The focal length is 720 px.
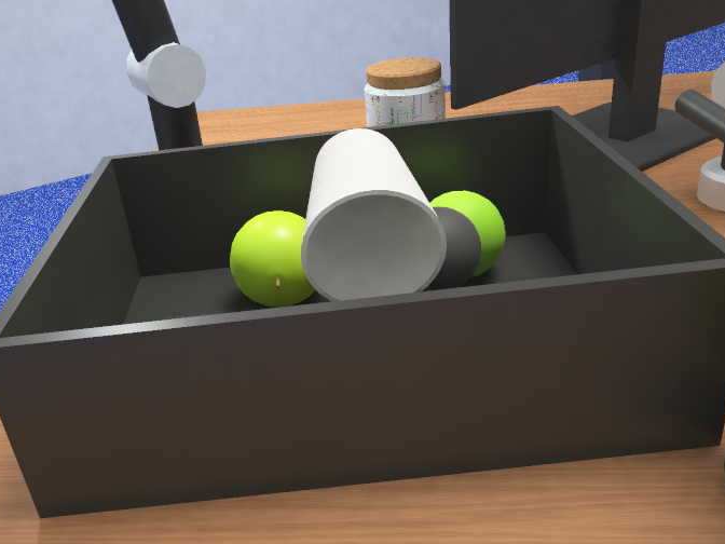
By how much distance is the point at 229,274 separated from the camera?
659mm

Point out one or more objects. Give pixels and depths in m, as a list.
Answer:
- cup (368,227): 0.489 m
- monitor (579,40): 0.790 m

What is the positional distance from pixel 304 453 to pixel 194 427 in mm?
64

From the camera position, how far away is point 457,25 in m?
0.678

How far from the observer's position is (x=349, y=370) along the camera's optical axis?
38.4cm

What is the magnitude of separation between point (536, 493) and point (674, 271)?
0.466 feet

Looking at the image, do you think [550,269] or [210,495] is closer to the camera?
[210,495]

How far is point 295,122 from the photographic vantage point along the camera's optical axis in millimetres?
1080

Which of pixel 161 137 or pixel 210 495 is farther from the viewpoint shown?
pixel 161 137

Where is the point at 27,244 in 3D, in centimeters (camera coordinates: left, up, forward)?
(117.6, 9.7, 246.8)

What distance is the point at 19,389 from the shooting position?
14.58 inches

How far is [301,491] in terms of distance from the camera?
421 mm

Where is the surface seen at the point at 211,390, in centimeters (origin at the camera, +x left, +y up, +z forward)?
(8.1, -6.3, 38.2)

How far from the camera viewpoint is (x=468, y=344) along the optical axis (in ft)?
1.259

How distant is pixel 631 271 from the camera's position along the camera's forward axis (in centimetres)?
37.9

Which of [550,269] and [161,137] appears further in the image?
[161,137]

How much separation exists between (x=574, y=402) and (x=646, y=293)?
7.4cm

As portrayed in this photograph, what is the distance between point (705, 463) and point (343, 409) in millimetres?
209
